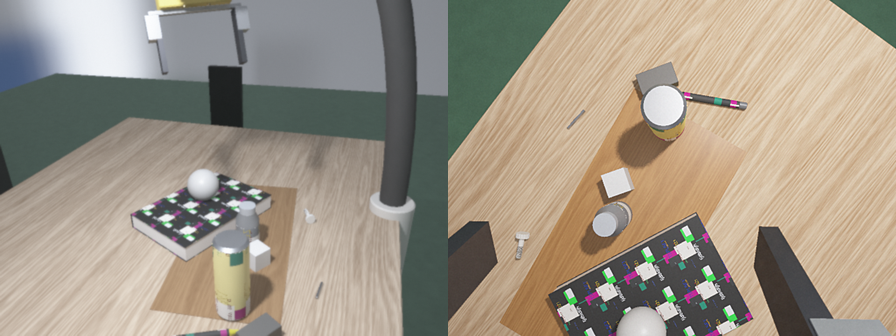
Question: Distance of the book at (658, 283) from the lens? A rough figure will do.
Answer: Roughly 17 in.

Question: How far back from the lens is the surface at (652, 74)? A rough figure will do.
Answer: 18 in from the camera.

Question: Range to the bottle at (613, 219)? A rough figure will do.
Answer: About 15 in from the camera.

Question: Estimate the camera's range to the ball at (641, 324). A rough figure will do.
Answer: Estimated at 15 in.

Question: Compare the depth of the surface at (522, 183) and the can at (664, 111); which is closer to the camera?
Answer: The can at (664, 111) is nearer.

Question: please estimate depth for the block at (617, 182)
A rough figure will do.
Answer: The depth is 17 in.

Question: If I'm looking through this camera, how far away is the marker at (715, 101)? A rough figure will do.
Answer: 18 in, roughly.

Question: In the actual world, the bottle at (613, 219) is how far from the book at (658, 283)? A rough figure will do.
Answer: 5 in or so.

